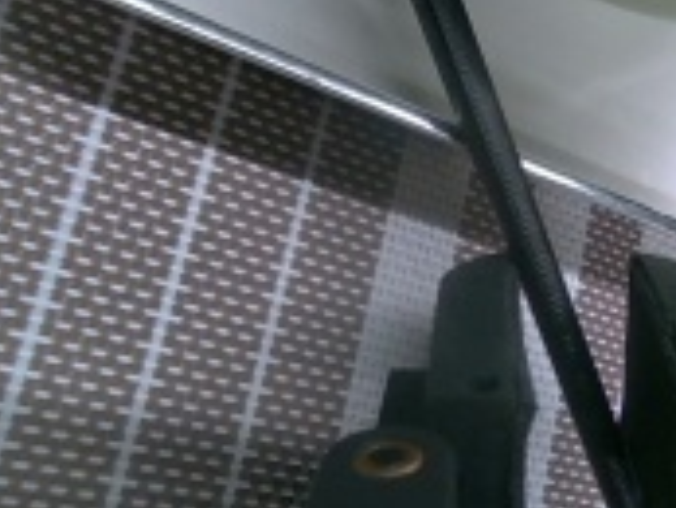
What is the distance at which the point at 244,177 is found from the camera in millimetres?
110

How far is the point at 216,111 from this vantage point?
0.110 meters

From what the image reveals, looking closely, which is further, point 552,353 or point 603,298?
point 603,298

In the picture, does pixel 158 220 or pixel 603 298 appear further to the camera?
pixel 603 298

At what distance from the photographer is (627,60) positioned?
135mm

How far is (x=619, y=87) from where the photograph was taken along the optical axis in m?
0.134

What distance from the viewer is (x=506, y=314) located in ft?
0.280

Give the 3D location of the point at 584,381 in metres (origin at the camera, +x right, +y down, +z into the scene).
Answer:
(0.027, 0.014, 0.089)

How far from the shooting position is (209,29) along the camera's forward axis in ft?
0.296

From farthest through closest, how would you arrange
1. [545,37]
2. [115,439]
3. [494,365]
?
[545,37] → [115,439] → [494,365]

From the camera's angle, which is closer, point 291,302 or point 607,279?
point 291,302

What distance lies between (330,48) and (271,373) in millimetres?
43

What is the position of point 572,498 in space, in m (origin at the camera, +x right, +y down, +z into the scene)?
(0.036, 0.037, 0.124)

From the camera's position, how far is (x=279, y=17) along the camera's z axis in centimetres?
11.2

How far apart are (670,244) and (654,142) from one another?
1.8 cm

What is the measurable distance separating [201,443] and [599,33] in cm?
8.8

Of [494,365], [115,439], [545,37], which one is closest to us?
[494,365]

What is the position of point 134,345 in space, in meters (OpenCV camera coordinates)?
(-0.023, 0.011, 0.103)

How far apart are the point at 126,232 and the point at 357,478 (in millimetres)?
49

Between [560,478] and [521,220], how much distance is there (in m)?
0.055

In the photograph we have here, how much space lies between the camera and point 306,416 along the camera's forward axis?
0.110m

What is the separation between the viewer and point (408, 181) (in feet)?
0.391
